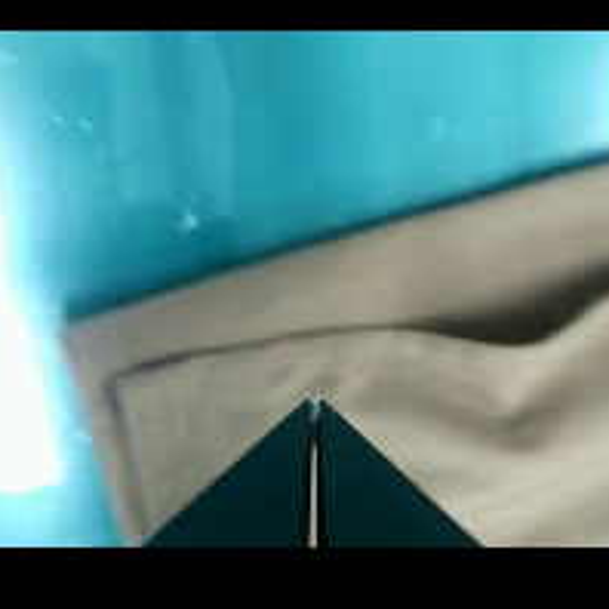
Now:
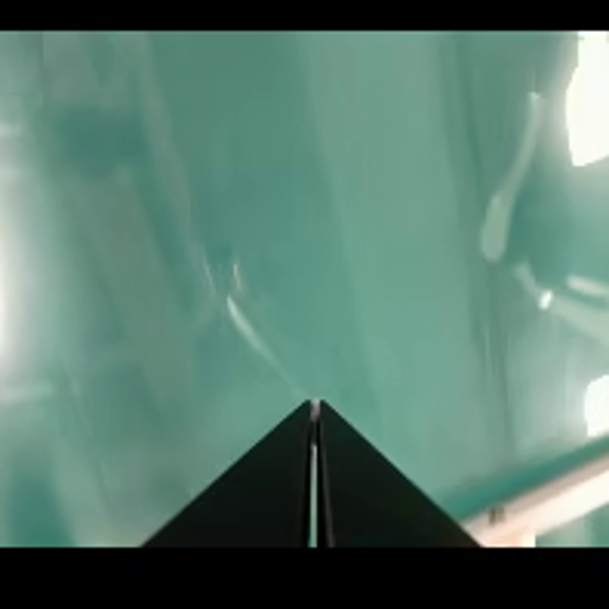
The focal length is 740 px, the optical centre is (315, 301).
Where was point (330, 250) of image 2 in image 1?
out of view
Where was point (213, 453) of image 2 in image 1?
out of view
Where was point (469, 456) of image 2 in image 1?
out of view
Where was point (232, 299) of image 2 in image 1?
out of view
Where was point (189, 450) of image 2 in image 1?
out of view
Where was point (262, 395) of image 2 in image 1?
out of view
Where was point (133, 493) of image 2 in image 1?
out of view
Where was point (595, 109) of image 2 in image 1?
out of view
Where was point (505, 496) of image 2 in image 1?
out of view
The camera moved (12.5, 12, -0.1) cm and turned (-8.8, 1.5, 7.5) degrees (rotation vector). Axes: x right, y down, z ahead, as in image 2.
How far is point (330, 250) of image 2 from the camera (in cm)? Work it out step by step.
Match in image 1: out of view, so can't triangulate
Depth ≈ 39.0 cm
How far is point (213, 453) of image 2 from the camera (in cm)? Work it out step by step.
Match in image 1: out of view, so can't triangulate
Depth ≈ 40.8 cm
